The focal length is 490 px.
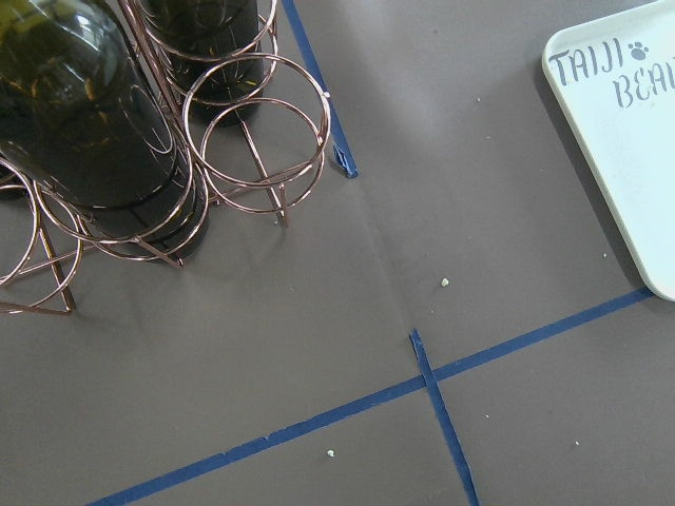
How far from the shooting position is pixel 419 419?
38.5 centimetres

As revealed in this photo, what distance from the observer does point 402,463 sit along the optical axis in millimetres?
377

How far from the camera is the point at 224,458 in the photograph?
1.193 feet

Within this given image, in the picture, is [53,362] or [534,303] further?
[534,303]

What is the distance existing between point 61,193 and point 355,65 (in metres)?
0.281

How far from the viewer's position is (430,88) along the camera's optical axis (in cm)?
43.8

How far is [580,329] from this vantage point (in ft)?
1.355

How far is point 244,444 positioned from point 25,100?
27.6 cm

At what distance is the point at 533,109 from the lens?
0.445m

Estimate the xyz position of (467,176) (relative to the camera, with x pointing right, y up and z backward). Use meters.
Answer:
(0.113, 0.069, -0.427)

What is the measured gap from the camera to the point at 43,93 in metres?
0.180

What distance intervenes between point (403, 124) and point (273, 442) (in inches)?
11.11

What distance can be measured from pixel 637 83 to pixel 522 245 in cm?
20.2

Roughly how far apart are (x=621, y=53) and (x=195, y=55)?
15.56 inches

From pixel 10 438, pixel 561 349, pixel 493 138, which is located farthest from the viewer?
pixel 493 138

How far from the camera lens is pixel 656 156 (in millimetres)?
450

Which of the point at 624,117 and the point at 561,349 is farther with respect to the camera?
the point at 624,117

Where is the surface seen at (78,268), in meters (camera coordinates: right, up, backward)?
(-0.199, -0.009, -0.376)

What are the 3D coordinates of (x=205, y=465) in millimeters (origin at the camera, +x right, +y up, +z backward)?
(-98, -155, -361)

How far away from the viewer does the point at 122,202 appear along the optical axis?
0.860ft

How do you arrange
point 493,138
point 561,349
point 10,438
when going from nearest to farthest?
point 10,438
point 561,349
point 493,138

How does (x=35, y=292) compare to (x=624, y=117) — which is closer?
(x=35, y=292)

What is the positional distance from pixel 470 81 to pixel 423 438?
0.310 metres
